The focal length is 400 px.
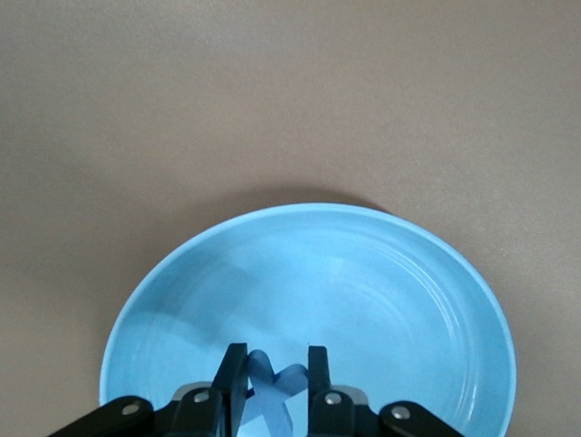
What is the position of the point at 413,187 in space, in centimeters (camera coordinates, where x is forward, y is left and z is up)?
(19.0, -5.9, 1.5)

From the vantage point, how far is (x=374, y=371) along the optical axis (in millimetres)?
205

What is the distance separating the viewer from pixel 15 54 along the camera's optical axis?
0.566ft

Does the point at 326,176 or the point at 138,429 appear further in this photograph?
the point at 326,176

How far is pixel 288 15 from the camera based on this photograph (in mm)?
172

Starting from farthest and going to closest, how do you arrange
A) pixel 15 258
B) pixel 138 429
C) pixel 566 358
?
1. pixel 566 358
2. pixel 15 258
3. pixel 138 429

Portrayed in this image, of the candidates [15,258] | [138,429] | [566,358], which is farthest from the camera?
[566,358]

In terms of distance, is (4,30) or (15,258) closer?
(4,30)

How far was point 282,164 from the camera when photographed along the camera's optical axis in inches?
7.31

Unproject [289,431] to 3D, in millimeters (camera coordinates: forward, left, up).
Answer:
(155, 0, -85)

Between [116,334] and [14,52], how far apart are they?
12.8cm

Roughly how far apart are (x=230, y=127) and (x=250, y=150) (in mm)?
13

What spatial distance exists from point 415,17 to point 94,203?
16.8 cm

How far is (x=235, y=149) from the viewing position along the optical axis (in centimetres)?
18.4

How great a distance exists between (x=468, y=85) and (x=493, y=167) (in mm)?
41

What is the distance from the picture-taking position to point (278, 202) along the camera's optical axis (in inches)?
7.46

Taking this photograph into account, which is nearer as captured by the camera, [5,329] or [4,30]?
[4,30]

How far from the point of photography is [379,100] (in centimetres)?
18.0

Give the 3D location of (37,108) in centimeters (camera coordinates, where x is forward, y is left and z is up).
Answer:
(17.7, 11.1, 4.8)

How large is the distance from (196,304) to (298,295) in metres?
0.05

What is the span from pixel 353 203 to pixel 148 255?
0.10m

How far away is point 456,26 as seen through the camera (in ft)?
0.57

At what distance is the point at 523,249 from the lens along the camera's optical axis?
0.20 metres
